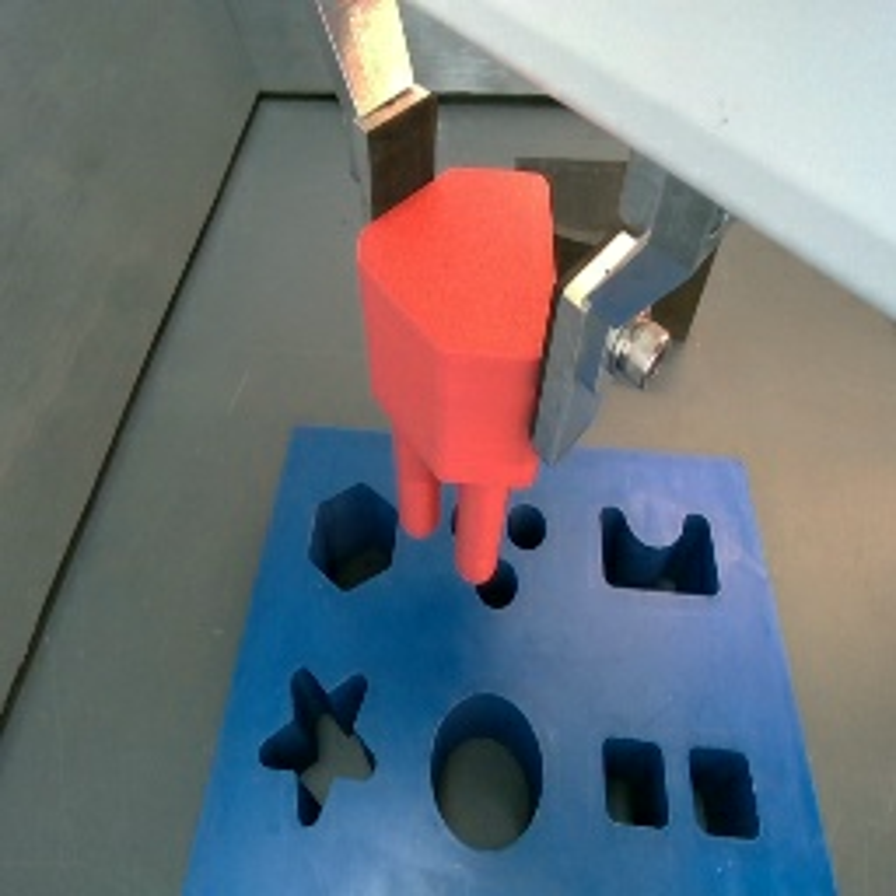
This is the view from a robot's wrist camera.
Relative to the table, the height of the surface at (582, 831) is 50 millimeters.
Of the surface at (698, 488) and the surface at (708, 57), the surface at (708, 57) is higher.
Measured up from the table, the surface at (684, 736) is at 50 millimeters.
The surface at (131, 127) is 59 millimeters above the table.
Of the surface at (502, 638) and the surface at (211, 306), the surface at (211, 306) is lower.
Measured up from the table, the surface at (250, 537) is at 0 millimeters.
